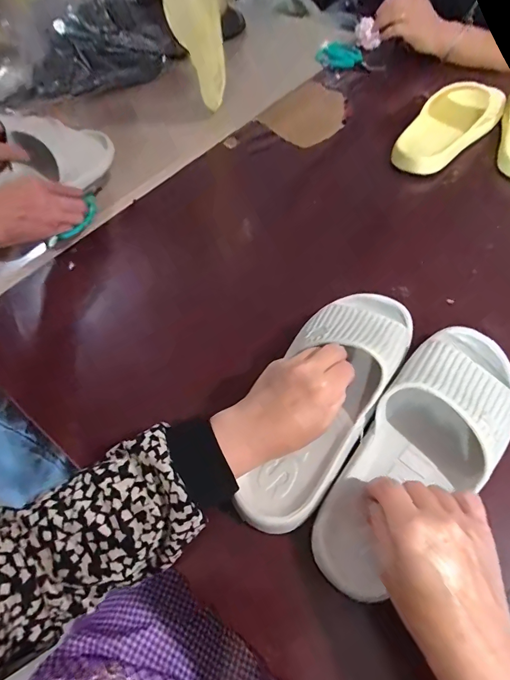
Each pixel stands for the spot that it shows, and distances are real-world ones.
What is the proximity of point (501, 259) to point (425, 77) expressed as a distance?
0.525m

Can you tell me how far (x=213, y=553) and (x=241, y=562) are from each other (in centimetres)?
4.1

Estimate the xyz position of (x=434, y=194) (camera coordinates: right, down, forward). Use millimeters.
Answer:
(262, -209, 573)

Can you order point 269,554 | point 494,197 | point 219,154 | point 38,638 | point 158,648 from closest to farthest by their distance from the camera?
point 38,638 → point 158,648 → point 269,554 → point 494,197 → point 219,154

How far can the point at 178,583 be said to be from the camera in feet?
1.596

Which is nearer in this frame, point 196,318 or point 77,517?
point 77,517

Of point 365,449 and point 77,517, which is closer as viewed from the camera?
point 77,517

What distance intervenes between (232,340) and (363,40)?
708 millimetres

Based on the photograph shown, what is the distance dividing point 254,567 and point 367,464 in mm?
285

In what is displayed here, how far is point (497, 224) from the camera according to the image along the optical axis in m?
0.537

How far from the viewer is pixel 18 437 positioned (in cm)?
54.6

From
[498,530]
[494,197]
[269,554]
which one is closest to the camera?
[498,530]

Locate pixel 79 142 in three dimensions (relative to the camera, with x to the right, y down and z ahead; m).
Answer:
(-0.268, -0.298, 0.595)

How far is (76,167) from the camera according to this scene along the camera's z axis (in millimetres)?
613

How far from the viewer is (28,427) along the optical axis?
0.551 m

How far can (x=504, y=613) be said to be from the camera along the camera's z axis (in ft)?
0.738

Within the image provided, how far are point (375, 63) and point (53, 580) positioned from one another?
0.970 metres

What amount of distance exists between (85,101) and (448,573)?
928 mm

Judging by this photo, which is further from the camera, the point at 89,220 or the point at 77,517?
the point at 89,220

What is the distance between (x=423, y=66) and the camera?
31.34 inches

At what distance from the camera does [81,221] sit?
531 millimetres

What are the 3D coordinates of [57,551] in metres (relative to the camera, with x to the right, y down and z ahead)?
(-0.148, 0.159, 0.273)

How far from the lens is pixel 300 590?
490 millimetres
